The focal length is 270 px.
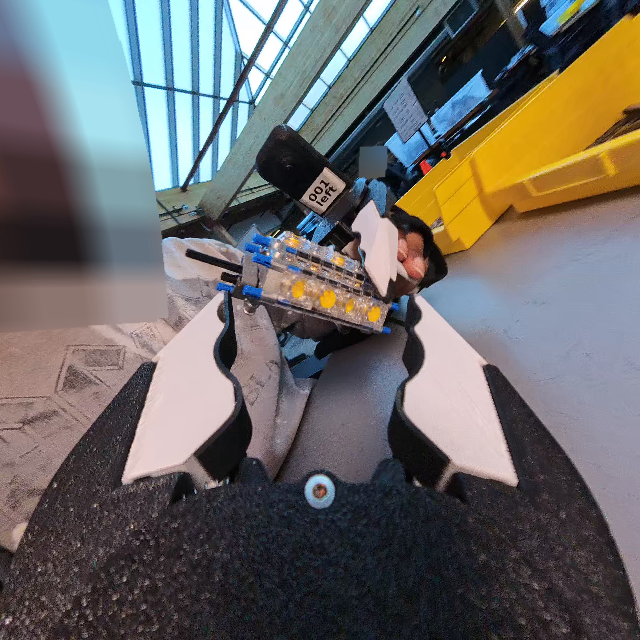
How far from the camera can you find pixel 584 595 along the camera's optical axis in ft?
0.141

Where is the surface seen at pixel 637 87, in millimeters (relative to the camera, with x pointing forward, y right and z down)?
(343, 405, -297)

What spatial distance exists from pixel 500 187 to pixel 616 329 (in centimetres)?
25.3

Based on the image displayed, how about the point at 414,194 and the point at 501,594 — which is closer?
the point at 501,594

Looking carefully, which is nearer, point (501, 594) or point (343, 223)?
point (501, 594)

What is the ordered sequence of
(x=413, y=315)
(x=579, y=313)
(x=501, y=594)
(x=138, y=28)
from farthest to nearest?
(x=138, y=28) > (x=579, y=313) > (x=413, y=315) > (x=501, y=594)

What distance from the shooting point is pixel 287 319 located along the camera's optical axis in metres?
0.444

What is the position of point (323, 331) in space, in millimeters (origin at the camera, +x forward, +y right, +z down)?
(456, 5, 20)

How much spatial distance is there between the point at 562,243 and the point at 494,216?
6.38 inches

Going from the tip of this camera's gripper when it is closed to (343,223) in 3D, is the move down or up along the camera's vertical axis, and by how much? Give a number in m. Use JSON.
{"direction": "up", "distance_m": 0.070}

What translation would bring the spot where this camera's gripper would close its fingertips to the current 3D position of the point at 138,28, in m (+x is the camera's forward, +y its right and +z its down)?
(3.433, -2.428, -3.878)

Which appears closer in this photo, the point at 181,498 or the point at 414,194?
the point at 181,498

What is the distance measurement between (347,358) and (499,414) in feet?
1.064

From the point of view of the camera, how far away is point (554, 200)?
30.0 cm

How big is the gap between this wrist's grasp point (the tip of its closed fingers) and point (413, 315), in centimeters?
5.6

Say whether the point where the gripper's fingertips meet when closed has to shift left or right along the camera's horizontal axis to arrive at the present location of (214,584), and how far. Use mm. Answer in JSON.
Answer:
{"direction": "left", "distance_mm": 16}

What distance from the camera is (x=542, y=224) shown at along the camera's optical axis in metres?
0.302

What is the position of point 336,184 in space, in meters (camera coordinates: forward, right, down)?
(0.258, 0.016, -0.130)

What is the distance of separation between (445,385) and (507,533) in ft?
0.120

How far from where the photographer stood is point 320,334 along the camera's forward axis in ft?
1.518

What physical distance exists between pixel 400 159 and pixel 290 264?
10.053ft

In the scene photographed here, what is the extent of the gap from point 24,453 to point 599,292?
0.422 metres

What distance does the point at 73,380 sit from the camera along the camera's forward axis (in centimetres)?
23.1

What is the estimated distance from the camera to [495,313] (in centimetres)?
24.2

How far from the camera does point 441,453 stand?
0.204ft

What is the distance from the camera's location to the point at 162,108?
4.473 meters

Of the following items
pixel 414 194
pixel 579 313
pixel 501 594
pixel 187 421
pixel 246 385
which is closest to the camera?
pixel 501 594
